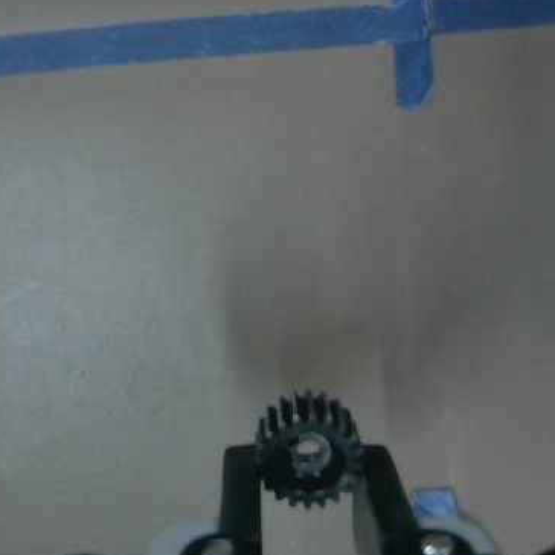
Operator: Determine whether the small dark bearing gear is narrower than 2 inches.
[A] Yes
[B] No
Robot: A
